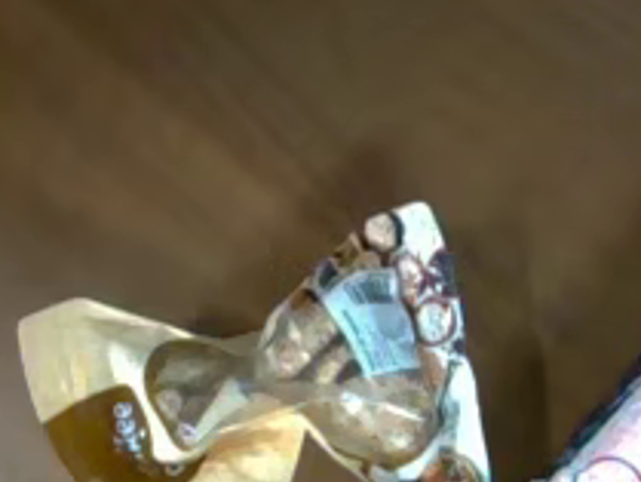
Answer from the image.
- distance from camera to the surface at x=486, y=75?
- Estimated at 53.2 centimeters.
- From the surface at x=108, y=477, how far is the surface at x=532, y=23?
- ~31.5 centimeters
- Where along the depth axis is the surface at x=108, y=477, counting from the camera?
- That's 41.8 centimeters.
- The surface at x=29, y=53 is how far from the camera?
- The depth is 53.6 centimeters.
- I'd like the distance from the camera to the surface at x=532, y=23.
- Looks like 54.1 centimeters.
